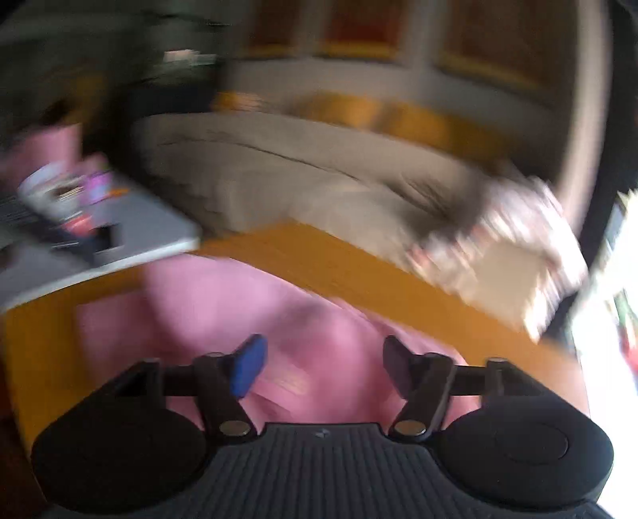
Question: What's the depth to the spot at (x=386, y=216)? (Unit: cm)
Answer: 104

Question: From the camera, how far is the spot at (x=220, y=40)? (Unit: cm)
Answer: 224

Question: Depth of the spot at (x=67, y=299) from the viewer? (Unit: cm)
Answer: 26

